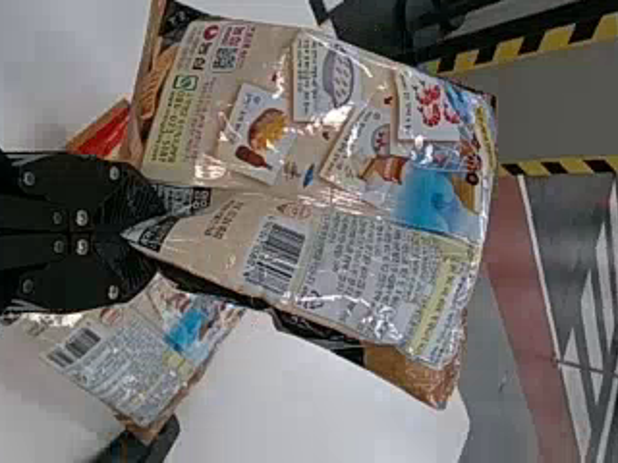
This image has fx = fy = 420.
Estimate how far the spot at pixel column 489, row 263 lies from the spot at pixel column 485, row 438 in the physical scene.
~129.1 cm.

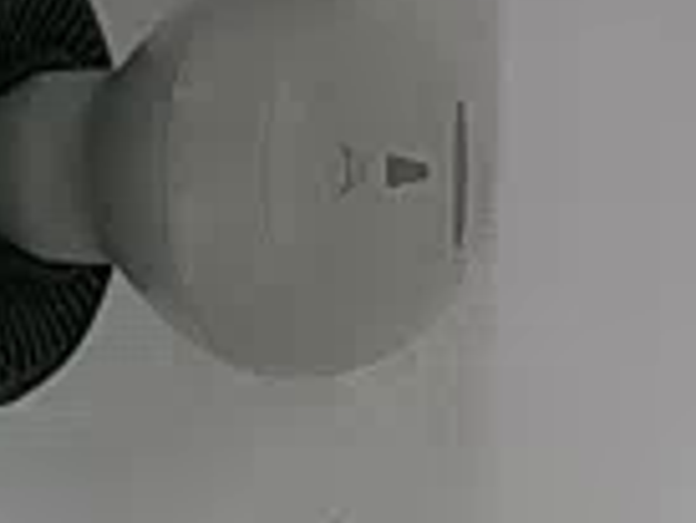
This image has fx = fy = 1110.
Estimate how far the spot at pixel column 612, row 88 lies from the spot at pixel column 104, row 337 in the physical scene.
~12.9 cm.

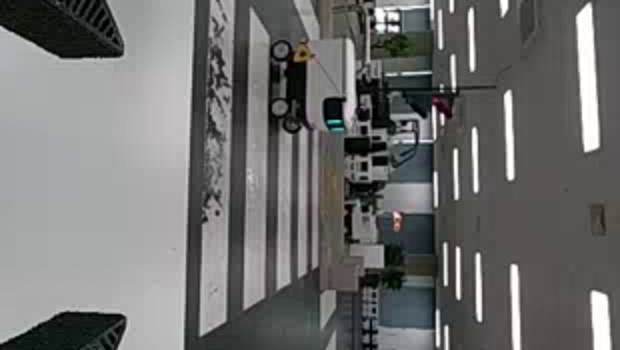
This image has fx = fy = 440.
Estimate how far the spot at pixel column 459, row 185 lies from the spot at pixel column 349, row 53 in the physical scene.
~730.7 cm.

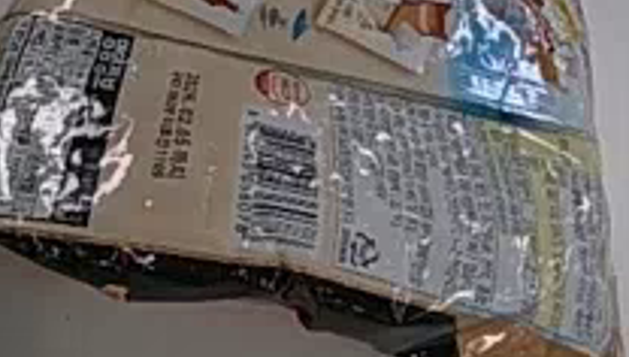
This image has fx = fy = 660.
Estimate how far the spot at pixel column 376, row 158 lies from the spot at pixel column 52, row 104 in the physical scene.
~8.0 cm.

